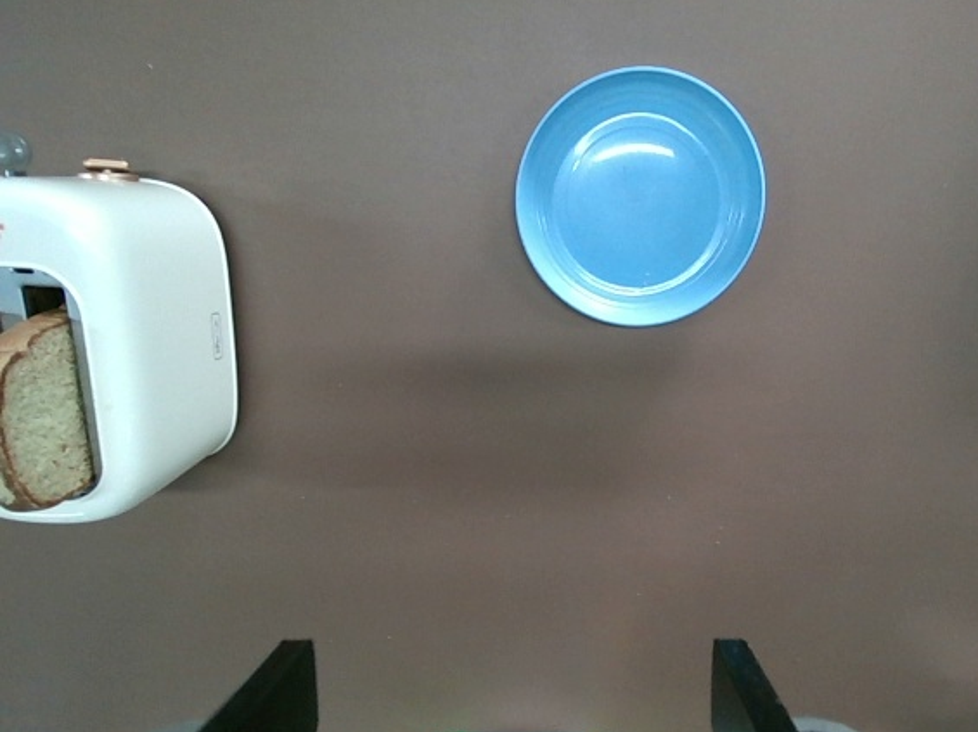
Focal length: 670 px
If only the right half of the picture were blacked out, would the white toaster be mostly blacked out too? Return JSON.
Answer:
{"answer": "no"}
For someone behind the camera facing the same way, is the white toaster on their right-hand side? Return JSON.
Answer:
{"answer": "no"}
